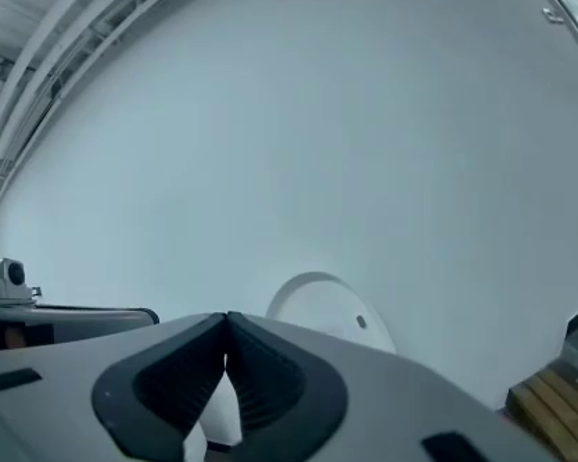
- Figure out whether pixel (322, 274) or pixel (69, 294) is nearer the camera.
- pixel (322, 274)
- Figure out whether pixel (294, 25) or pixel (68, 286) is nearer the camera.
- pixel (294, 25)
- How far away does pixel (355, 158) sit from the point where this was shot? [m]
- around 0.680 metres
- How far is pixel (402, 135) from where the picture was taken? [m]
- around 0.654 metres
